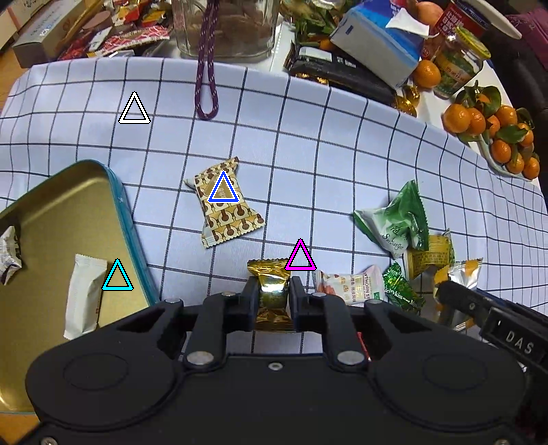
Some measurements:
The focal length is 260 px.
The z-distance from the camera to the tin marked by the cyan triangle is 192mm.
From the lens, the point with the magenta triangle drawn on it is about 221mm away.
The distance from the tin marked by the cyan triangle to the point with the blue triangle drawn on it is 124mm.
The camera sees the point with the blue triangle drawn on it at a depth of 206mm.
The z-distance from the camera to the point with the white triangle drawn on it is 205mm.
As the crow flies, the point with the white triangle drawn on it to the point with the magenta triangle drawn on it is 214mm.
